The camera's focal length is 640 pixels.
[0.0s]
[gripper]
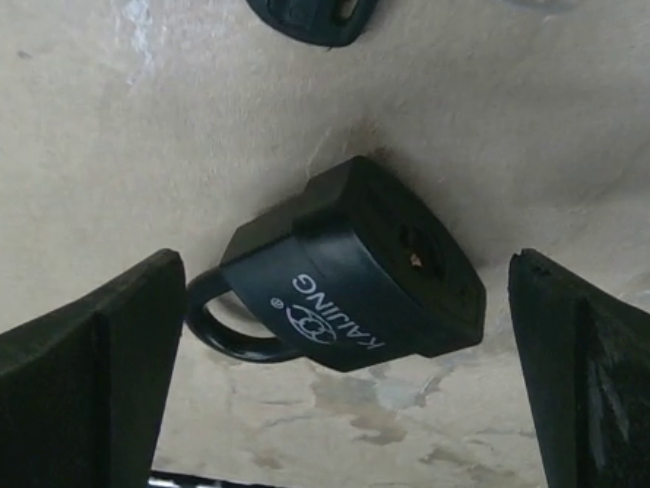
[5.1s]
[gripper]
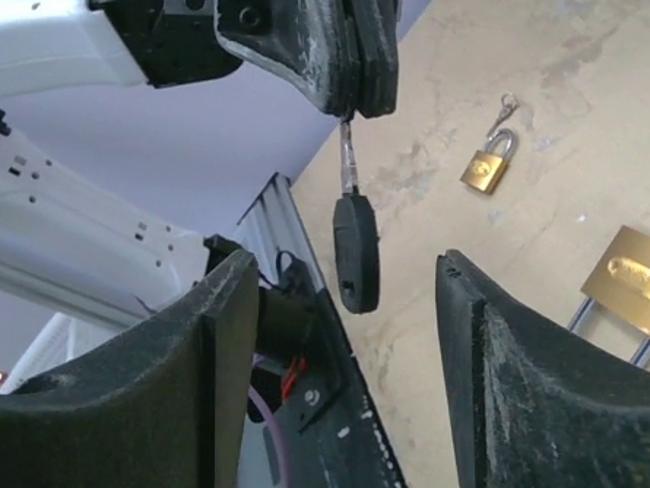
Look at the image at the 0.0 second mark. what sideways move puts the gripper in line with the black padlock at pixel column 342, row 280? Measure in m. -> About 0.001 m to the left, I think.
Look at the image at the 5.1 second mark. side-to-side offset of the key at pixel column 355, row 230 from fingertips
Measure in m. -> Roughly 0.002 m to the right for the key at pixel column 355, row 230.
